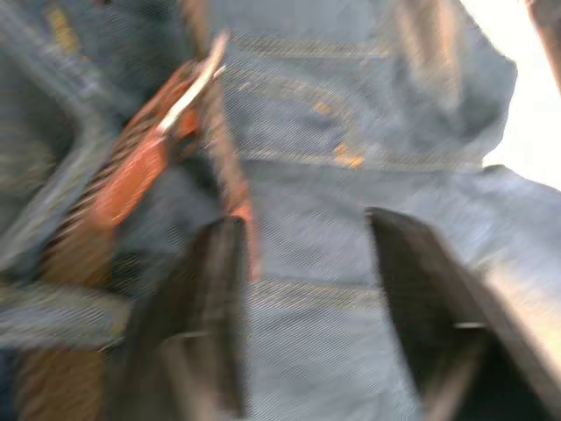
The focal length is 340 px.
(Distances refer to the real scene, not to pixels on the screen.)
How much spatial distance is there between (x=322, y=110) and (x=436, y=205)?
10.2cm

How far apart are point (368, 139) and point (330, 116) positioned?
3.1 cm

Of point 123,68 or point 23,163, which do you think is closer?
point 23,163

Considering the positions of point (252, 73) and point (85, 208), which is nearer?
point (85, 208)

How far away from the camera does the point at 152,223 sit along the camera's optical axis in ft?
0.447

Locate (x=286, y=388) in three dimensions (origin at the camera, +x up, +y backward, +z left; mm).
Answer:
(-83, -156, -3)

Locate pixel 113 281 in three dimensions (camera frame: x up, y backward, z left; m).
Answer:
(-0.027, -0.122, 0.060)

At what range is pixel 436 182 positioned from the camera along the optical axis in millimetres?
238

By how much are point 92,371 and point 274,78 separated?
167 millimetres

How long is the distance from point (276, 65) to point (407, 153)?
10.6 centimetres

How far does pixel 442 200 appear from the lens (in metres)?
0.236

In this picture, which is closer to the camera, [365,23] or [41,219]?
[41,219]

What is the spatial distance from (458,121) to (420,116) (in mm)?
39

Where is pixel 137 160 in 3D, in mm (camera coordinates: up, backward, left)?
(16, -119, 49)

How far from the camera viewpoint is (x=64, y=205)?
0.104 m

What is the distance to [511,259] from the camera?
0.902ft

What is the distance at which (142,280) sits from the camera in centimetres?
13.0

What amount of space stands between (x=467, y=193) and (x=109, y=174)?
0.784 ft

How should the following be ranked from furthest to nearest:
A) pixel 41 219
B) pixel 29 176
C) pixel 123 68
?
1. pixel 123 68
2. pixel 29 176
3. pixel 41 219

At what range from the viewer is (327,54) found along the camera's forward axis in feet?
0.785

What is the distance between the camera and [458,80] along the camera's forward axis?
0.990 feet

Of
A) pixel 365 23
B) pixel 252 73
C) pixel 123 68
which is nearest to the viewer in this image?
pixel 123 68

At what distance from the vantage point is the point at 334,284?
7.12 inches
